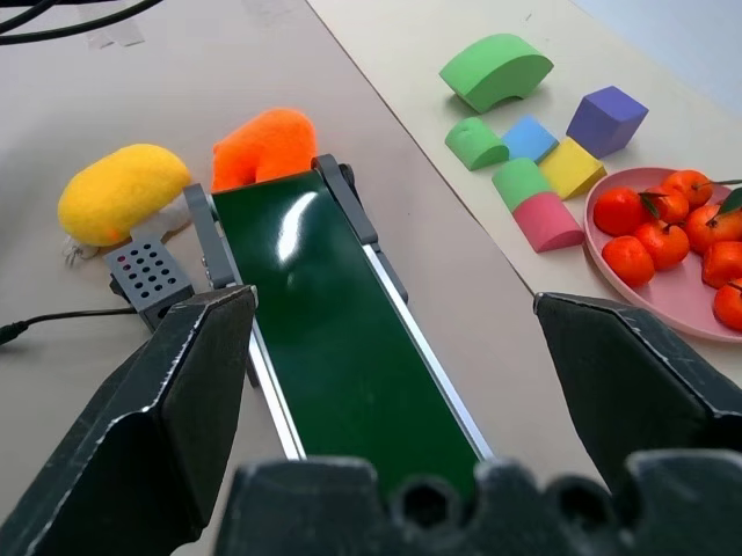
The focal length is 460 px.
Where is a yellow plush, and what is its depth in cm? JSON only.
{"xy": [132, 182], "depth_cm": 34.5}
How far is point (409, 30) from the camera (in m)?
0.61
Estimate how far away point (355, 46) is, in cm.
57.3
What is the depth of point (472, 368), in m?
0.32
